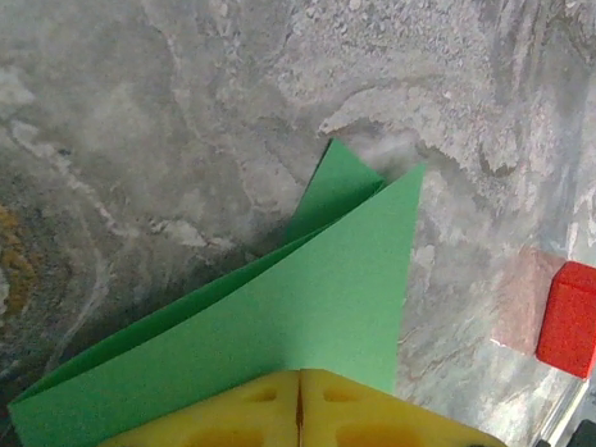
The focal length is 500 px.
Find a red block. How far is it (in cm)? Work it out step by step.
Position in the image: (585, 291)
Edges: (560, 368), (591, 266)
Size in the image = √((591 - 560)² + (368 - 266)²) = 107 px
Actual size ≈ 6.5 cm
Distance from the camera = focal length · actual size / size in the image = 500 · 6.5 / 107 = 30.4 cm
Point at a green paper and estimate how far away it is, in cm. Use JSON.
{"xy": [317, 304], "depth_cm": 10.2}
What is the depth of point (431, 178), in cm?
13.8
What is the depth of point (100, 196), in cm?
6.6
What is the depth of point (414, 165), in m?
0.13
